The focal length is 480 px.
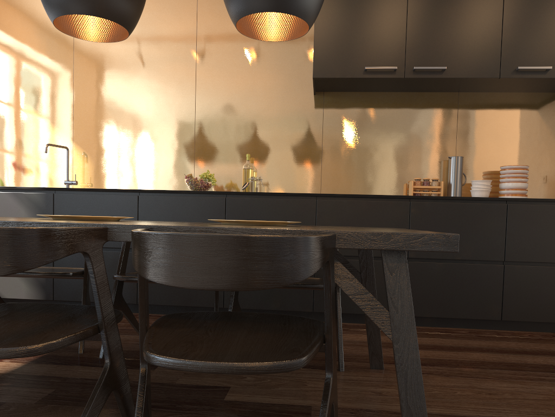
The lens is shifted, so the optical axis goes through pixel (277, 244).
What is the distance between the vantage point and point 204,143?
13.2 feet

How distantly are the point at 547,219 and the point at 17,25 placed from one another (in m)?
4.48

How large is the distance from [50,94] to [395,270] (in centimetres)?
390

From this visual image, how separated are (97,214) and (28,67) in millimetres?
1737

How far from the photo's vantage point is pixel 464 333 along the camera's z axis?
3.12 meters

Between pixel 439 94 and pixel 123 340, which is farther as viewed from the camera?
pixel 439 94

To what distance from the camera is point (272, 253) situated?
0.98 m

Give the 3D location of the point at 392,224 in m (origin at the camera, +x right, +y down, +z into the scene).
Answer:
(0.78, -0.14, 3.24)

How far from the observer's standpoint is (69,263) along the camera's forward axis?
11.4 feet

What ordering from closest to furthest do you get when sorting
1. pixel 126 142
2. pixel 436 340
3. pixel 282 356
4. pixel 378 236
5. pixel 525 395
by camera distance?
pixel 282 356 < pixel 378 236 < pixel 525 395 < pixel 436 340 < pixel 126 142

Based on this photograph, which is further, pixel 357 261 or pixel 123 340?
pixel 357 261

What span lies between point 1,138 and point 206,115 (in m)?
1.83

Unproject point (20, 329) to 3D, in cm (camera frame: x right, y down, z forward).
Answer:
(-67, 22, 126)

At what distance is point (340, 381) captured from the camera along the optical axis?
2103mm

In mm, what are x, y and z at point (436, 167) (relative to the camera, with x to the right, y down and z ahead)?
(1286, -622, 3874)

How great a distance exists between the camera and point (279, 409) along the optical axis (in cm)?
178

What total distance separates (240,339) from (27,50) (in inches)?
160

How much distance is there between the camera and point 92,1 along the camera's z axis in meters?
1.69

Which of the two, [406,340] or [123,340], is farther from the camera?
[123,340]

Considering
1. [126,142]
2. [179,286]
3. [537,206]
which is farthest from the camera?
[126,142]

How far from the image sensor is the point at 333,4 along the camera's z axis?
342 cm

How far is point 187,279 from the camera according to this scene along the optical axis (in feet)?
3.25

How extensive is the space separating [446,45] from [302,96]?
1.15m
